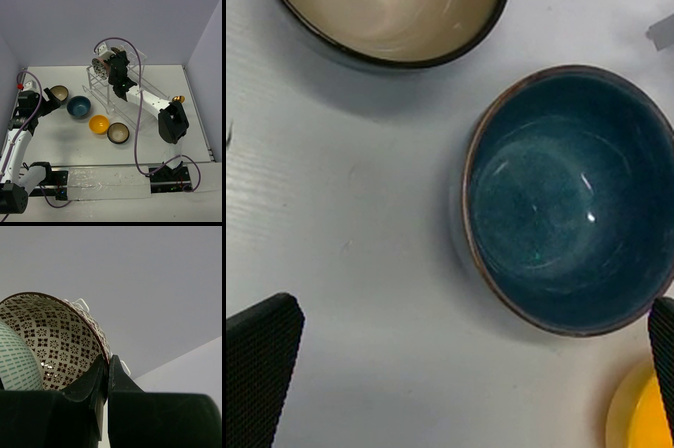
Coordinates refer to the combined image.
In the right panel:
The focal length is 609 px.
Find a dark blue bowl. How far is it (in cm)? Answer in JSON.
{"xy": [576, 199], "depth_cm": 37.7}
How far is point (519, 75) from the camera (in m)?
0.373
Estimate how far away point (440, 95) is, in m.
0.350
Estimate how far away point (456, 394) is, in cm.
34.7
